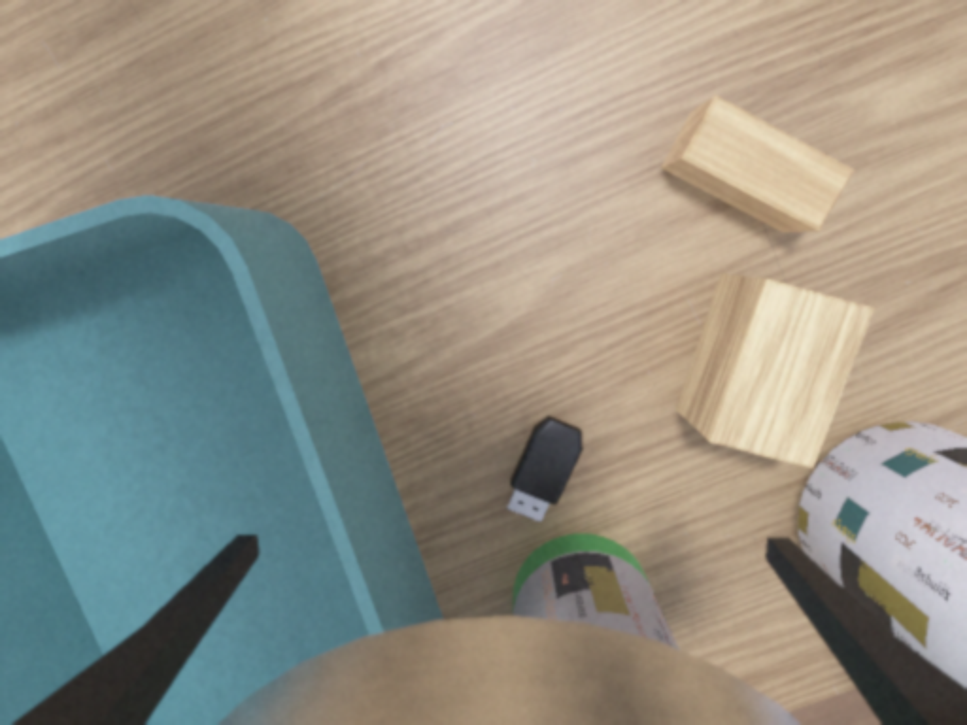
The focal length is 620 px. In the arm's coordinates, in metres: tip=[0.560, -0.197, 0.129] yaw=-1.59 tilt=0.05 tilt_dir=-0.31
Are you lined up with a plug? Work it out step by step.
Plug: at (544, 467)
Where the gripper would land: (502, 392)
Gap right in the image ≈ 0.016 m
Gap up in the image ≈ -0.027 m
Image right, in the arm's axes = (cos(yaw), sin(yaw)) = (cos(-1.59), sin(-1.59)) = (-0.019, -1.000)
Image up, in the arm's axes = (-sin(yaw), cos(yaw)) = (1.000, -0.019)
Move = gap right × image right + gap up × image up = 0.016 × (-0.019, -1.000) + (-0.027) × (1.000, -0.019) = (-0.027, -0.015) m
New position = tip + move = (0.560, -0.197) + (-0.027, -0.015) = (0.533, -0.212) m
Distance to move = √((-0.027)² + (-0.015)²) = 0.031 m
Lined up (within 0.02 m)? 0.031 ≥ 0.02, so no
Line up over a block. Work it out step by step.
Block: at (771, 367)
Where the gripper would land: (502, 392)
Gap right in the image ≈ 0.083 m
Gap up in the image ≈ 0.018 m
Image right, in the arm's axes = (cos(yaw), sin(yaw)) = (cos(-1.59), sin(-1.59)) = (-0.019, -1.000)
Image up, in the arm's axes = (-sin(yaw), cos(yaw)) = (1.000, -0.019)
Move = gap right × image right + gap up × image up = 0.083 × (-0.019, -1.000) + 0.018 × (1.000, -0.019) = (0.016, -0.083) m
New position = tip + move = (0.560, -0.197) + (0.016, -0.083) = (0.576, -0.280) m
Distance to move = √(0.016² + (-0.083)²) = 0.085 m
Lined up before the move (within 0.02 m)? 0.085 ≥ 0.02, so no
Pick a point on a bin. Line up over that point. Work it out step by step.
Bin: at (186, 452)
Where the gripper would land: (502, 392)
Gap right in the image ≈ -0.124 m
Gap up in the image ≈ -0.022 m
Image right, in the arm's axes = (cos(yaw), sin(yaw)) = (cos(-1.59), sin(-1.59)) = (-0.019, -1.000)
Image up, in the arm's axes = (-sin(yaw), cos(yaw)) = (1.000, -0.019)
Move = gap right × image right + gap up × image up = -0.124 × (-0.019, -1.000) + (-0.022) × (1.000, -0.019) = (-0.020, 0.124) m
New position = tip + move = (0.560, -0.197) + (-0.020, 0.124) = (0.540, -0.073) m
Distance to move = √((-0.020)² + 0.124²) = 0.126 m
Lined up before the move (within 0.02 m)? 0.126 ≥ 0.02, so no
